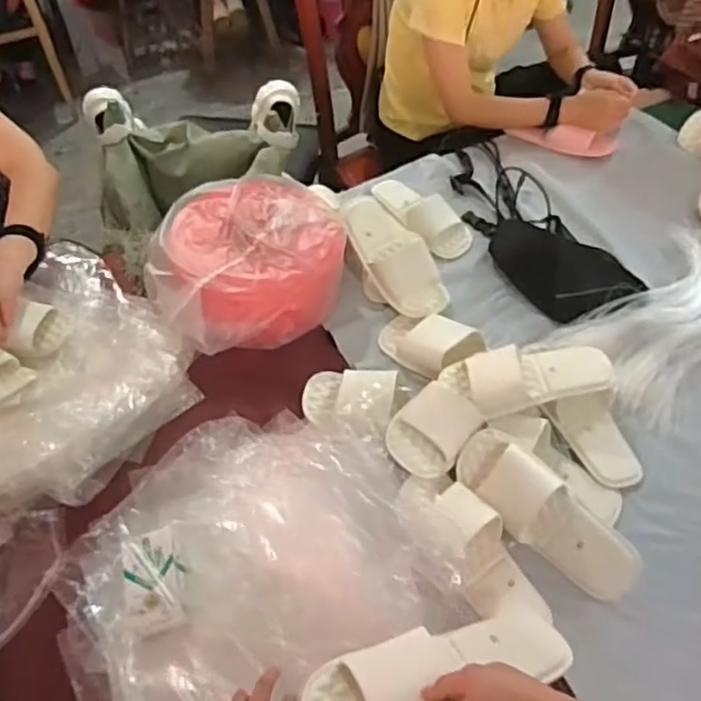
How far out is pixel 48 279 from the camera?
40.39 inches

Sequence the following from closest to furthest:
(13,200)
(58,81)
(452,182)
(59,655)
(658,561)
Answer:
(59,655)
(658,561)
(13,200)
(452,182)
(58,81)

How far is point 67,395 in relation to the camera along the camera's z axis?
853 mm

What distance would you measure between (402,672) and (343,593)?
108 millimetres

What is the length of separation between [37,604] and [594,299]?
0.847m

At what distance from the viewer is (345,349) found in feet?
3.279

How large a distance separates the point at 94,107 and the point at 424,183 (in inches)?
29.64

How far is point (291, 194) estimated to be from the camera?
1.022 meters

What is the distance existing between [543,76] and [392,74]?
13.08 inches

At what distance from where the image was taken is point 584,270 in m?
0.974

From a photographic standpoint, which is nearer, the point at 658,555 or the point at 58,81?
the point at 658,555

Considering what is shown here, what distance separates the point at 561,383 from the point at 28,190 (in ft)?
2.849

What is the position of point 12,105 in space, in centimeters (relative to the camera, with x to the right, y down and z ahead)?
(-135.7, -98.2, 242.7)

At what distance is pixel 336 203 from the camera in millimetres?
1016

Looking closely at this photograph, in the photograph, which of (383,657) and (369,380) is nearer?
(383,657)

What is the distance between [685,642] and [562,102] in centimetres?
92.6

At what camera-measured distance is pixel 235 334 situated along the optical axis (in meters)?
0.926

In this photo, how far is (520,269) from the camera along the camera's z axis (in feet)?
3.425

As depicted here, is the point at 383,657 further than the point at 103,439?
No

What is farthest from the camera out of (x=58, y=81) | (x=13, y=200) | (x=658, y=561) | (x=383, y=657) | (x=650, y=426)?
(x=58, y=81)

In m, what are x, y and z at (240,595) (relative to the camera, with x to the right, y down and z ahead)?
(-0.128, 0.280, 0.725)

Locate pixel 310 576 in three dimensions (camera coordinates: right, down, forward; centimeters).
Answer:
(-4.5, 24.3, 68.8)

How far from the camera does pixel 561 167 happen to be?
3.917ft
